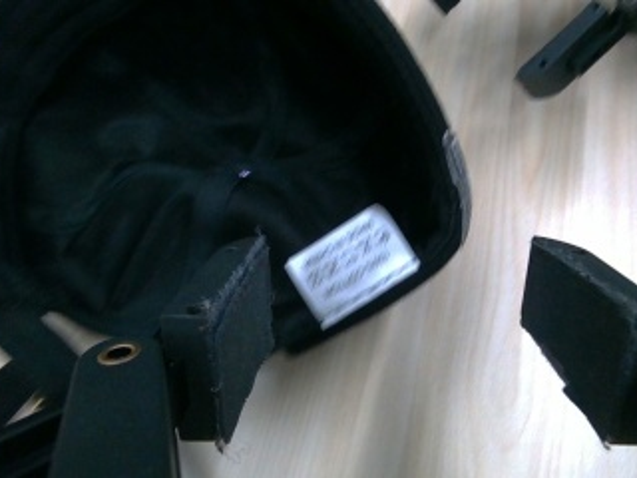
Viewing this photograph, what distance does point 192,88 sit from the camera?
21.2cm

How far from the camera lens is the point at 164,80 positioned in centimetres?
21.1

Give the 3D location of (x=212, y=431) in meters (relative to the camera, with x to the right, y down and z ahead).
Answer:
(-0.018, 0.032, 0.074)

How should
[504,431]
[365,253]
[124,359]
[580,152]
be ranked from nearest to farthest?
[124,359], [365,253], [504,431], [580,152]

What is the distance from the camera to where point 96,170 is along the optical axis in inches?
8.37

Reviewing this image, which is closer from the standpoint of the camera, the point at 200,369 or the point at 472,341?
the point at 200,369

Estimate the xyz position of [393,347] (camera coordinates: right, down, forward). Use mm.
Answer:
(31, 45, 176)

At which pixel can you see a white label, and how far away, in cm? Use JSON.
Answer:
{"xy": [353, 263], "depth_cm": 11.4}

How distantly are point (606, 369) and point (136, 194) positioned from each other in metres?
0.20

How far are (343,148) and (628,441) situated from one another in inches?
6.27

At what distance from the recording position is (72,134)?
21.1 centimetres

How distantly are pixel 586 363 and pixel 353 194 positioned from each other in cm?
13.2

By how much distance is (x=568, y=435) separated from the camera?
150mm

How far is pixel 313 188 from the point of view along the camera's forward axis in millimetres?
199

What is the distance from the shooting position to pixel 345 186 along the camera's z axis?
198mm

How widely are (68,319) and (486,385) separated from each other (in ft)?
0.57

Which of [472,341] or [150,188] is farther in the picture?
[150,188]

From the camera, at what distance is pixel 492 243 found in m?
0.19
